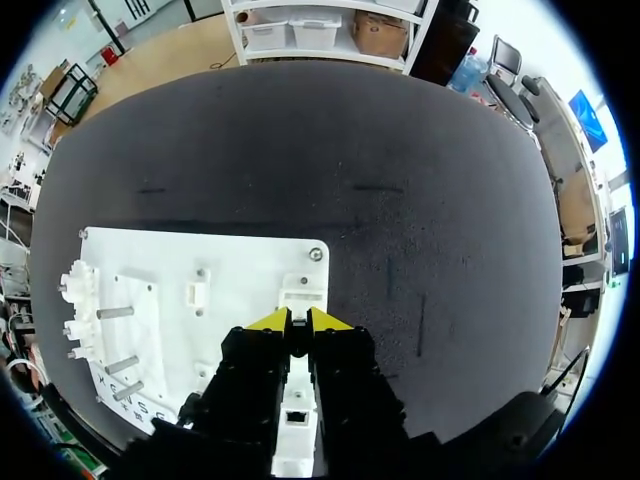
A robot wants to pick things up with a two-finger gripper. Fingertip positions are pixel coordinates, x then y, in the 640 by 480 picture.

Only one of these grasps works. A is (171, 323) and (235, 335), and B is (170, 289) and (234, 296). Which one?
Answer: B

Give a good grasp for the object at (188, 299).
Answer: [[181, 292], [219, 297]]

